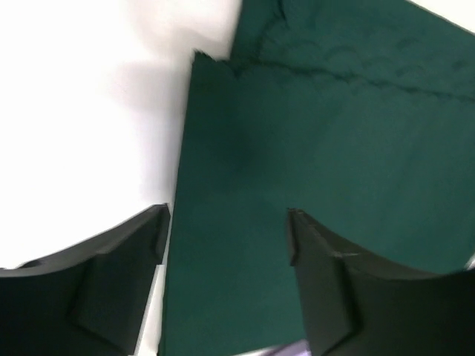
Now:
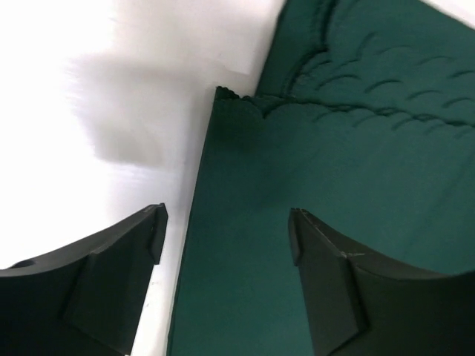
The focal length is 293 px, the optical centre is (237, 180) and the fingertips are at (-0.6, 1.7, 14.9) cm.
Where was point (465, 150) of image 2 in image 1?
[423, 116]
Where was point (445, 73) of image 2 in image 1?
[392, 42]
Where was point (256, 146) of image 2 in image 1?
[232, 106]
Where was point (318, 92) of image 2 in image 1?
[282, 56]
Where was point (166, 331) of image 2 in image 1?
[159, 313]
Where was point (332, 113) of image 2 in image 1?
[297, 76]
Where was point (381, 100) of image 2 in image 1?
[339, 65]
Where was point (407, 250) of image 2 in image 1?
[384, 216]
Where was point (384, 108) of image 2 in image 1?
[343, 73]
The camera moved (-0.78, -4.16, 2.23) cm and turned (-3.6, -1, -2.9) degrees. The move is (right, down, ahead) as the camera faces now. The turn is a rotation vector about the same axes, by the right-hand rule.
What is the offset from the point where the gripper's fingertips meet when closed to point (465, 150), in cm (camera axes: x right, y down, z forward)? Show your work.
Same point in image 1: (423, 116)
Lens distortion: small
Corrected for the turn = (423, 116) rotated by (3.6, 1, 2.9) degrees = (437, 106)
Shift in y = 106 - 150 = -44 px
Pixels from centre = 106 - 180 = -74 px
Depth = (focal length * move down - pixels from centre * move ahead) / shift = (293 * (-4.16) - (-74) * 2.23) / (-44) = (-1218.88 - (-165.02)) / (-44) = -1053.86 / (-44) = 24.0 cm
Right of the camera ~ 19.0 cm
Down from the camera ~ -2.5 cm
From the fingertips = (right, down, depth) - fingertips = (19.0, -2.5, 24.0) - (-0.6, 1.7, 14.9) = (19.6, -4.2, 9.1) cm
Between the fingers? no
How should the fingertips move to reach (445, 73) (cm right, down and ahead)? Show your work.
Same point in image 1: (392, 42)
Lens distortion: small
Corrected for the turn = (392, 42) rotated by (3.6, 1, 2.9) degrees = (411, 26)
Shift in y = 26 - 73 = -47 px
Pixels from centre = 26 - 180 = -154 px
Depth = (focal length * move down - pixels from centre * move ahead) / shift = (293 * (-4.16) - (-154) * 2.23) / (-47) = (-1218.88 - (-343.42)) / (-47) = -875.46 / (-47) = 18.6 cm
Right of the camera ~ 13.4 cm
Down from the camera ~ -6.9 cm
From the fingertips = (right, down, depth) - fingertips = (13.4, -6.9, 18.6) - (-0.6, 1.7, 14.9) = (14.0, -8.6, 3.7) cm
Between the fingers? no
